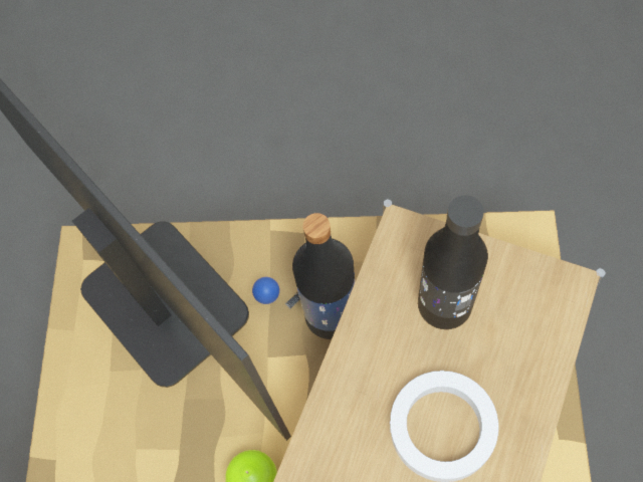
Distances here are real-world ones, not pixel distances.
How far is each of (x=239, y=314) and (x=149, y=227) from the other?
204mm

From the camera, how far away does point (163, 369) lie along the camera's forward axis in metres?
1.136

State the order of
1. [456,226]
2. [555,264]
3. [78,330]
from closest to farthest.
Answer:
[456,226]
[555,264]
[78,330]

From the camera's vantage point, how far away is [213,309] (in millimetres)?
1167

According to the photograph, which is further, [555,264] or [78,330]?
[78,330]

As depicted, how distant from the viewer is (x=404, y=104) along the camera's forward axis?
2060mm

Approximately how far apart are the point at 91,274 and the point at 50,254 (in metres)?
0.811

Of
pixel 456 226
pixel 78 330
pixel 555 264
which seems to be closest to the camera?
pixel 456 226

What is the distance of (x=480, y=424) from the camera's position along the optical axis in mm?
818

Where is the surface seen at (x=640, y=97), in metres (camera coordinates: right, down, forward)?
(0.802, -0.360, 2.025)

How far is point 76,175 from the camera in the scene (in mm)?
747

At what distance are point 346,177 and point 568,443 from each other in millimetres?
1046

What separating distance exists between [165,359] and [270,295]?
17.4 cm

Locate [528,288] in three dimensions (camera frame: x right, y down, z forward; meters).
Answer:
(0.229, 0.053, 0.887)

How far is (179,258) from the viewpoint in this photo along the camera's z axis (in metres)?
1.204

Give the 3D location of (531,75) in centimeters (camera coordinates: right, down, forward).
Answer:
(54.1, -42.5, 207.2)

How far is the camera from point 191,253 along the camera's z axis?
120.6 centimetres

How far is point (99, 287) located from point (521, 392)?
0.647 metres

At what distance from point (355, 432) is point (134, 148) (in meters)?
1.396

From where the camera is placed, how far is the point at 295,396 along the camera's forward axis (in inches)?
44.01

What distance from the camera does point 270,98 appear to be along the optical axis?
209.4cm

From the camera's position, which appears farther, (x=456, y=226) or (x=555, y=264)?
(x=555, y=264)
